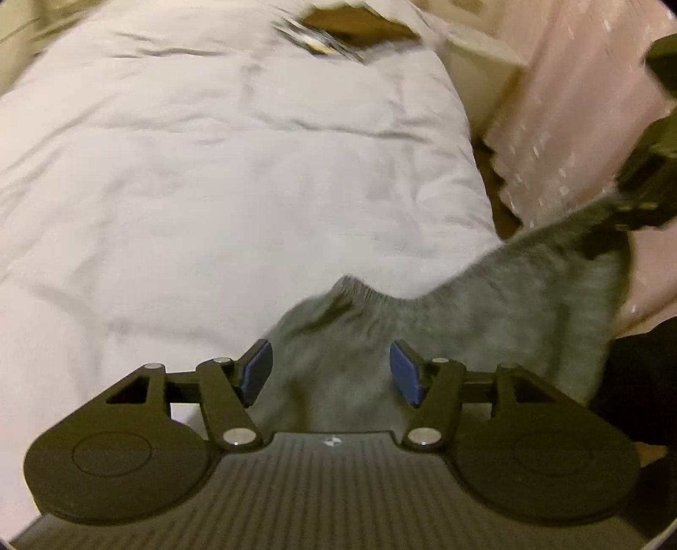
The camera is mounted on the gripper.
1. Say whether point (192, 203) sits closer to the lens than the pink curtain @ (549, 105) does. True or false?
true
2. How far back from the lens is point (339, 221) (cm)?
29.4 cm
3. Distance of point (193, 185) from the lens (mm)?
313 mm
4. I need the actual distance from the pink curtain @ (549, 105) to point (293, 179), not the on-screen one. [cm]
110.6 cm
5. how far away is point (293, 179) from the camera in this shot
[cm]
32.1 cm
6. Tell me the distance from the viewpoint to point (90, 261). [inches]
10.1 in
